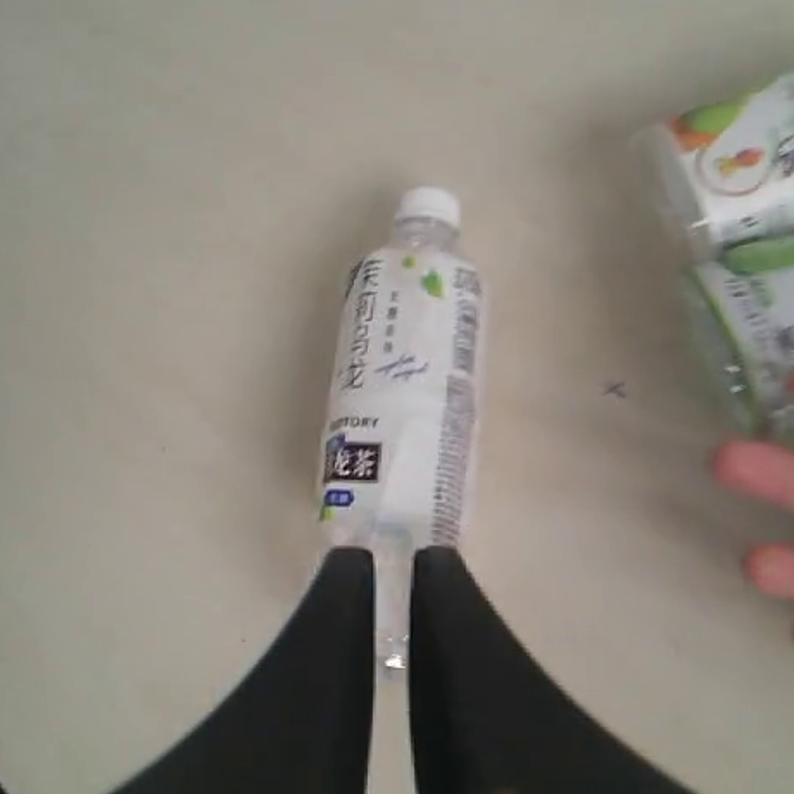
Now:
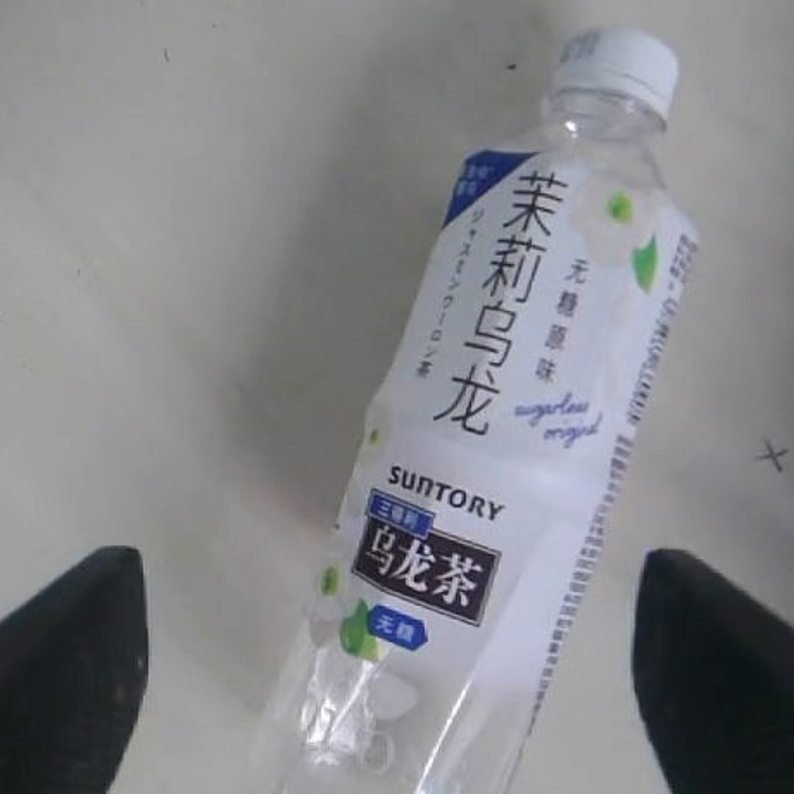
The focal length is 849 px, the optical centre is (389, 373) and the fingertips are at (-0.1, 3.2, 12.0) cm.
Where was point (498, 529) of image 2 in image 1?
[378, 430]
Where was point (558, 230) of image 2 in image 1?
[381, 281]
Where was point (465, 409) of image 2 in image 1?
[351, 379]
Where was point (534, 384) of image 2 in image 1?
[383, 355]
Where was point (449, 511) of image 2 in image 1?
[352, 430]
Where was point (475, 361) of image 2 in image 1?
[353, 355]
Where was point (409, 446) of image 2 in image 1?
[335, 408]
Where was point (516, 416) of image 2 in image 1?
[376, 373]
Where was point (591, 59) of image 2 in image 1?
[406, 207]
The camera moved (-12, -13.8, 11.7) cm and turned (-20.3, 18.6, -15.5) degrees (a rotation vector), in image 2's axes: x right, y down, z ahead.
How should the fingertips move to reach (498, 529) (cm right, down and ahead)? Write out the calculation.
In image 1: (378, 430)
Lens distortion: small
With the camera's turn undone = (378, 430) rotated by (20.3, -18.6, 15.5) degrees = (112, 71)
Shift in y = 71 - 529 = -458 px
Pixels from centre = 71 - 373 = -302 px
Depth = (focal length · move down - pixels from centre · move ahead) / shift = (849 · (-13.8) - (-302) · 11.7) / (-458) = (-11716.2 - (-3533.4)) / (-458) = -8182.8 / (-458) = 17.9 cm
Right of the camera = (x - centre x) · depth / focal length = (498 - 389) · 17.9 / 849 = 2.3 cm
Down from the camera = (y - centre y) · depth / focal length = (529 - 373) · 17.9 / 849 = 3.3 cm
From the fingertips = (right, down, depth) - fingertips = (2.3, 3.3, 17.9) - (-0.1, 3.2, 12.0) = (2.4, 0.1, 5.9) cm
Between the fingers? no
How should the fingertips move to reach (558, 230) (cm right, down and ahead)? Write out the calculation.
In image 1: (381, 281)
Lens distortion: small
With the camera's turn undone = (381, 281) rotated by (20.3, -18.6, 15.5) degrees = (154, -104)
Shift in x = 154 - 558 = -404 px
Pixels from centre = 154 - 389 = -235 px
Depth = (focal length · move right - pixels from centre · move ahead) / shift = (849 · (-12) - (-235) · 11.7) / (-404) = (-10188 - (-2749.5)) / (-404) = -7438.5 / (-404) = 18.4 cm
Right of the camera = (x - centre x) · depth / focal length = (558 - 389) · 18.4 / 849 = 3.7 cm
Down from the camera = (y - centre y) · depth / focal length = (230 - 373) · 18.4 / 849 = -3.1 cm
From the fingertips = (right, down, depth) - fingertips = (3.7, -3.1, 18.4) - (-0.1, 3.2, 12.0) = (3.8, -6.3, 6.4) cm
Between the fingers? no
